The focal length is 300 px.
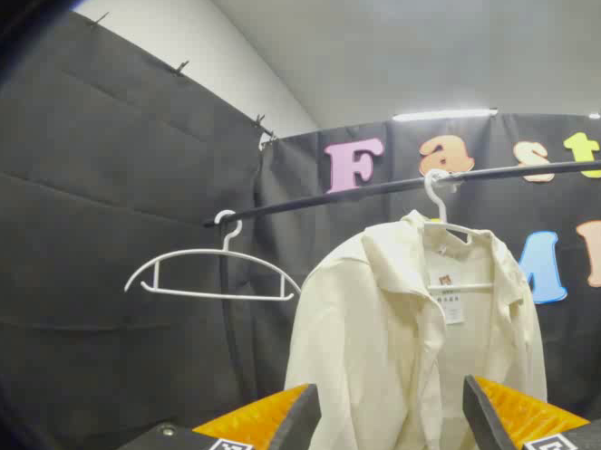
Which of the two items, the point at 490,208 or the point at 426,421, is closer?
the point at 426,421

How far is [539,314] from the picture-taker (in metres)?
0.676

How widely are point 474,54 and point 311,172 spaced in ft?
6.039

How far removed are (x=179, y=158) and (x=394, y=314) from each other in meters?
1.025

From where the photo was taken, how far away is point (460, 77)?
1964 millimetres

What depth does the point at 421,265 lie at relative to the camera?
1.059ft

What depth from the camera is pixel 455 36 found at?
5.161 feet

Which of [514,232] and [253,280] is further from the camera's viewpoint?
[253,280]

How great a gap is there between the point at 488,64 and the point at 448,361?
258.3 cm

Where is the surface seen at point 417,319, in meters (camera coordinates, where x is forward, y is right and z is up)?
(0.300, 0.131, -0.126)

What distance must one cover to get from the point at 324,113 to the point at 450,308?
2963 mm

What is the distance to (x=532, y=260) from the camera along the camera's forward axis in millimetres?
756

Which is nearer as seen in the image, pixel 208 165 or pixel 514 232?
pixel 514 232

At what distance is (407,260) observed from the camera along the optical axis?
31.8 centimetres

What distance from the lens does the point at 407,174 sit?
1.158 meters

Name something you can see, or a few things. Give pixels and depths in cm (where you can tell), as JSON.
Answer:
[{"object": "empty white hanger", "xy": [210, 272]}, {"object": "black rail", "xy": [462, 176], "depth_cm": 38.1}, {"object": "cream shirt", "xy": [397, 363], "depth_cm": 29.5}]

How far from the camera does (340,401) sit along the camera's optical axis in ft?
0.826

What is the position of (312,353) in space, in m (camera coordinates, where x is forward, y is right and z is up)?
(0.275, 0.005, -0.150)
